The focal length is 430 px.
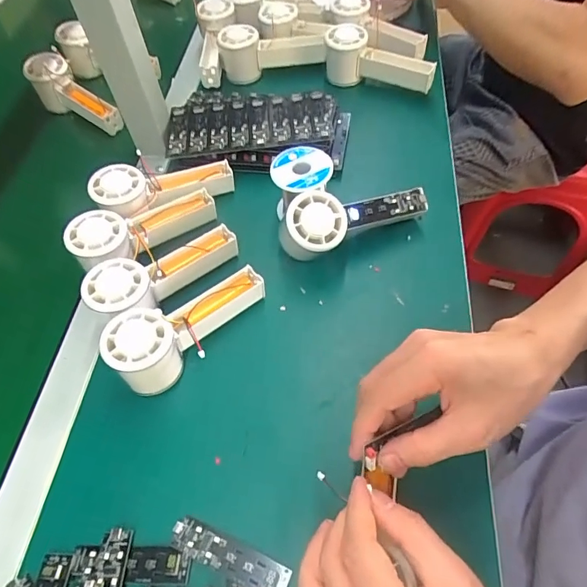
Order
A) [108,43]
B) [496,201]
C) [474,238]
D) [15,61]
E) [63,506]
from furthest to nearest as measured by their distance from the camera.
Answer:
[474,238]
[496,201]
[15,61]
[108,43]
[63,506]

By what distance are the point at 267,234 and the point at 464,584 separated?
0.408 m

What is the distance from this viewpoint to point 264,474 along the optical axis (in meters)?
0.352

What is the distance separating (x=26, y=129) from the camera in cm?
79.8

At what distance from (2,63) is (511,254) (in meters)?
1.442

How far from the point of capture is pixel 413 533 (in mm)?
248

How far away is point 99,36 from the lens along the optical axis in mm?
428

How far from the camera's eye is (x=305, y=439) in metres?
0.370

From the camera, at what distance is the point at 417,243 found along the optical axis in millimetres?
460

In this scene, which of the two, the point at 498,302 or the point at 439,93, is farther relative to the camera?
the point at 498,302

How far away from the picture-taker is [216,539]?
0.322m

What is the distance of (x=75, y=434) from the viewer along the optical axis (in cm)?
37.5

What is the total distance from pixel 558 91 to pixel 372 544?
597 mm

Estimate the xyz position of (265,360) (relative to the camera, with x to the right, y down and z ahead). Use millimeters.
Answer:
(-26, 62, 405)

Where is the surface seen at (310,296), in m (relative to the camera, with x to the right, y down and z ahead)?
(0.017, 0.003, 0.430)

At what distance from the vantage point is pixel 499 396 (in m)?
0.263

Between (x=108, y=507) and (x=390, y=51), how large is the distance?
611 millimetres

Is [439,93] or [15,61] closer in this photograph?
[439,93]

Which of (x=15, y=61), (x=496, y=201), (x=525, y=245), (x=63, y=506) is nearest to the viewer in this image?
(x=63, y=506)

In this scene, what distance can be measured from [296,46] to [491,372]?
54.8 centimetres

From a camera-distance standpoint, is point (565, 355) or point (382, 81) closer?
point (565, 355)

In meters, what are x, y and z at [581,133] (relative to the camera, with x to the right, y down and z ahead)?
(0.509, -0.283, 0.766)

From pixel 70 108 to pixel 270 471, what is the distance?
0.573 metres
